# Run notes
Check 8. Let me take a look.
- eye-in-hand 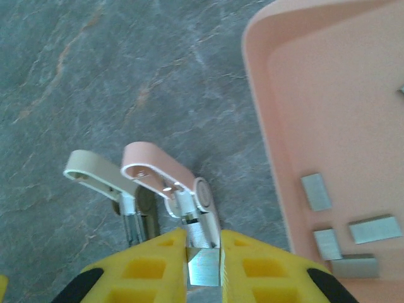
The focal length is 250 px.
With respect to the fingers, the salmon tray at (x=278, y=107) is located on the right.
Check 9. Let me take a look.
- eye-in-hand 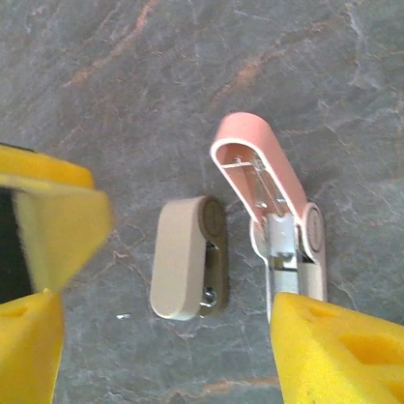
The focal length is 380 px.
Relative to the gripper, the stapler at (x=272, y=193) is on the right.
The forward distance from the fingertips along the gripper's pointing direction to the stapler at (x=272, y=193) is 8.0 cm.
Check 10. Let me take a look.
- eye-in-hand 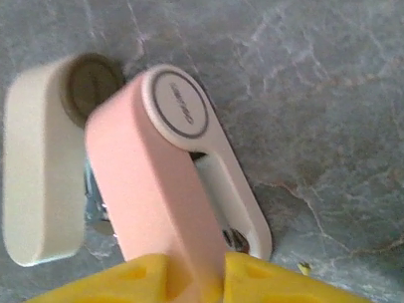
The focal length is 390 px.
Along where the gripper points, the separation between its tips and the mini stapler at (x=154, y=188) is 0.7 cm.
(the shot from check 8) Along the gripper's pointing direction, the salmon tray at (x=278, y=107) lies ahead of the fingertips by 10.1 cm.
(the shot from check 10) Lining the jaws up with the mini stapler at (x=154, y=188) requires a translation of 1.1 cm left and 1.9 cm up.
